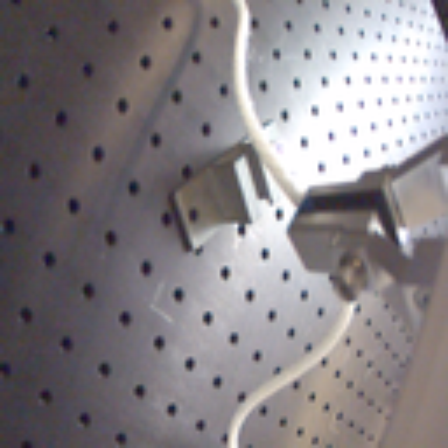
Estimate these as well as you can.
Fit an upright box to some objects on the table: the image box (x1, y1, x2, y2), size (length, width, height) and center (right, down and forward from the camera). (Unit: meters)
1. gray metal bracket: [172, 144, 273, 248], [0.053, 0.032, 0.029], [0.001, -0.012, 0.218] m

